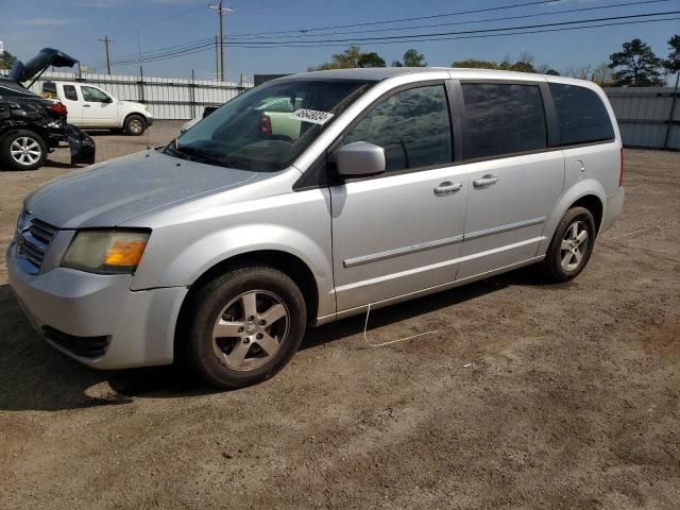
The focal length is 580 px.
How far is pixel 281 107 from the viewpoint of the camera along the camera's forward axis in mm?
3838

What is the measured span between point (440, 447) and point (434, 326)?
58.4 inches

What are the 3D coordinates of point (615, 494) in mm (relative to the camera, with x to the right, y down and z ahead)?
(1204, 1046, 2529)

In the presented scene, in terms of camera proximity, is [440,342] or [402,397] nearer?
[402,397]

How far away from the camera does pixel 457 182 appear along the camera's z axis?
391 cm

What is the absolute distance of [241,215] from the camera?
120 inches

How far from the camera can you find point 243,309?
3.15m

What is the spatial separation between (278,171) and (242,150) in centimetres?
46

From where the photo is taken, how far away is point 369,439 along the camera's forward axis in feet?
9.39

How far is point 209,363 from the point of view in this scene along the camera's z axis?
3084 millimetres

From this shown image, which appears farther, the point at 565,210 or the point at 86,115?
the point at 86,115

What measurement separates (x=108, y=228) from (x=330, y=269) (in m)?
1.25

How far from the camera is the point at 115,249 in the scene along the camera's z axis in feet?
9.17

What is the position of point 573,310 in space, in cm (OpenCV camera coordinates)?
(187, 45, 463)

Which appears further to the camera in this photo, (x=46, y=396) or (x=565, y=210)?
(x=565, y=210)

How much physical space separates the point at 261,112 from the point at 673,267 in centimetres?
449

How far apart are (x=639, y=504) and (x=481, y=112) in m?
2.69

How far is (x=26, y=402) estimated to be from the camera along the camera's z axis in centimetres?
308

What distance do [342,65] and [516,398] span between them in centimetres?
5718

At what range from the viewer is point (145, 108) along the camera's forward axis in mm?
19594

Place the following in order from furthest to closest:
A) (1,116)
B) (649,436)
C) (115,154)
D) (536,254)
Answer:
(115,154)
(1,116)
(536,254)
(649,436)

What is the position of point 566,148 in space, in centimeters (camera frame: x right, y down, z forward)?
(186, -88, 475)

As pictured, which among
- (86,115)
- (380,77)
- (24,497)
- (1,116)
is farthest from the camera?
(86,115)
